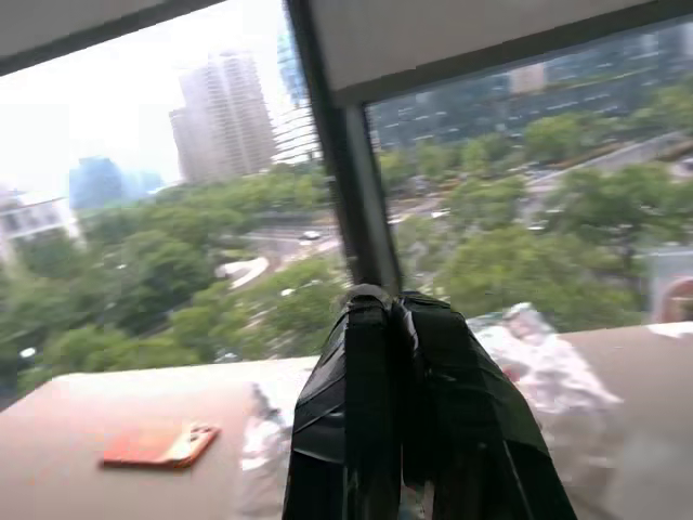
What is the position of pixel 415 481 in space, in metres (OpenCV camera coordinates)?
(0.012, 0.032, 0.065)

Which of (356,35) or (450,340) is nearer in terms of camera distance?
(450,340)

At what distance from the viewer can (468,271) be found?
33.62 inches

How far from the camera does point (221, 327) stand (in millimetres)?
986

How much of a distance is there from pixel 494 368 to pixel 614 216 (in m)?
0.891

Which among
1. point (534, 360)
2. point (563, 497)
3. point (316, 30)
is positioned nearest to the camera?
point (563, 497)

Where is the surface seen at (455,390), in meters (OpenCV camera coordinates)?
(0.017, 0.017, 0.061)

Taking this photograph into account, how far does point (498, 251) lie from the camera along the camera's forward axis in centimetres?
83.9

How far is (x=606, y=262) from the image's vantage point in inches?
32.19

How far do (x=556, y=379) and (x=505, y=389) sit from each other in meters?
0.363

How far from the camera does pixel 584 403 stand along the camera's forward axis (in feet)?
1.136

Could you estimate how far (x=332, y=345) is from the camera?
7.7cm

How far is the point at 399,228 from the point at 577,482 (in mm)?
599

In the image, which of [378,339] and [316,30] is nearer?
[378,339]

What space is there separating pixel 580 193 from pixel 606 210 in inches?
2.37

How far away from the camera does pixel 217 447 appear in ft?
1.360

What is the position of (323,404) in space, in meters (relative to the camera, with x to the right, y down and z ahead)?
(-0.002, 0.019, 0.062)

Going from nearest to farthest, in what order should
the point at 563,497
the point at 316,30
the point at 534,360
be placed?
the point at 563,497 → the point at 534,360 → the point at 316,30

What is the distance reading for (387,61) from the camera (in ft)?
2.279

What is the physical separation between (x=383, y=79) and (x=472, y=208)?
295 millimetres

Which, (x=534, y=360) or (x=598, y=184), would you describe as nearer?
(x=534, y=360)

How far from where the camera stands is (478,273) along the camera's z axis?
852mm

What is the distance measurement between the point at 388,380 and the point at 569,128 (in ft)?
2.756
